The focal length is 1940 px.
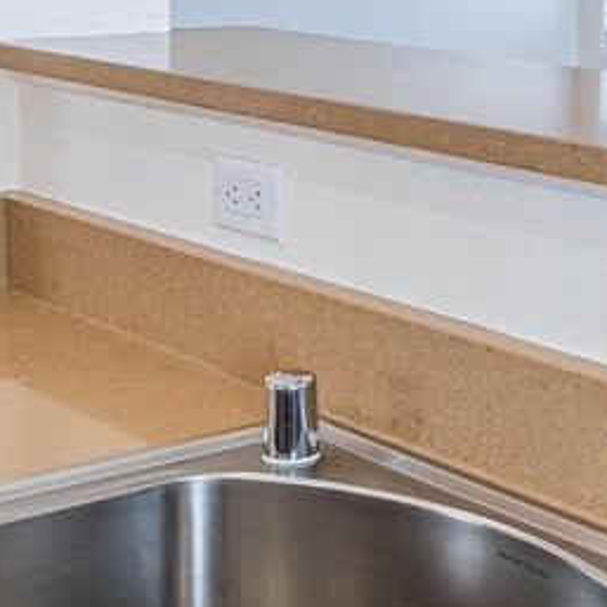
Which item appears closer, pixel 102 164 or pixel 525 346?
pixel 525 346

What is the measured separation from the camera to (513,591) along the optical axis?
119 centimetres

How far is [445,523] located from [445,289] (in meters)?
0.20

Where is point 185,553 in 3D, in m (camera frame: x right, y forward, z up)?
(-0.08, 1.33, -0.17)

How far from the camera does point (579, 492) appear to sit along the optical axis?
1225mm

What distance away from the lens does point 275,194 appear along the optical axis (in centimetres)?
154

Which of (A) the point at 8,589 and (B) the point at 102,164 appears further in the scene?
(B) the point at 102,164

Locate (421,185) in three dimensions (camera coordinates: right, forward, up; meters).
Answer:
(0.08, 1.39, 0.08)

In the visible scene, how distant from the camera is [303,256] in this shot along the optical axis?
152 cm

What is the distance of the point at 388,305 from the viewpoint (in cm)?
142

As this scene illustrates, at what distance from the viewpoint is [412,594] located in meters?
1.26

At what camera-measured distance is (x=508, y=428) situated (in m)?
1.29

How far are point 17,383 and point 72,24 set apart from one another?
480 millimetres

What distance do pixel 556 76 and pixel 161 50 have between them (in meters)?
0.41

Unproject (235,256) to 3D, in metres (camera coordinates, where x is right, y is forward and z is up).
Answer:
(-0.06, 1.60, 0.04)

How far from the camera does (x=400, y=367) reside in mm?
1386

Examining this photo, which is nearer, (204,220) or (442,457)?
(442,457)

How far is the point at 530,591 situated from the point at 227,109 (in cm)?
54

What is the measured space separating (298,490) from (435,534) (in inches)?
4.5

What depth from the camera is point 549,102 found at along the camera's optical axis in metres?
1.41

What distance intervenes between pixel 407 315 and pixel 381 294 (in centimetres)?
5
